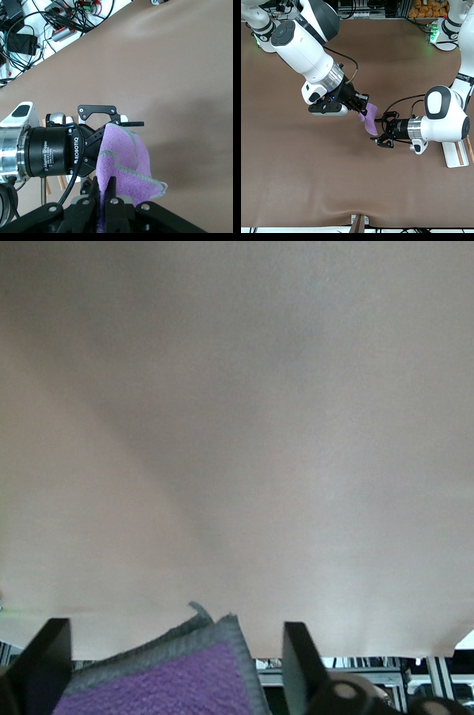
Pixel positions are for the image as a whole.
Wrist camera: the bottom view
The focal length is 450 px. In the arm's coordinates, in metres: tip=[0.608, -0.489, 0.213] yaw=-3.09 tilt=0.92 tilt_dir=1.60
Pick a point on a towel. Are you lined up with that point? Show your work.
Towel: at (167, 701)
Spot straight below the gripper: (191, 290)
Gap right in the picture ≈ -0.001 m
Gap up in the picture ≈ 0.018 m (measured in the arm's xy plane; from this camera angle, the point appears below the landing spot)
Picture right, in the arm's axes = (cos(yaw), sin(yaw)) = (cos(-3.09), sin(-3.09)) = (-0.999, -0.052)
Picture up, in the arm's axes = (-sin(yaw), cos(yaw)) = (0.052, -0.999)
Move = gap right × picture right + gap up × picture up = -0.001 × (-0.999, -0.052) + 0.018 × (0.052, -0.999) = (0.002, -0.018) m
New position = tip + move = (0.608, -0.489) + (0.002, -0.018) = (0.610, -0.507) m
Length of the move = √(0.002² + (-0.018)²) = 0.018 m
Lined up (within 0.02 m)? 0.018 < 0.02, so yes
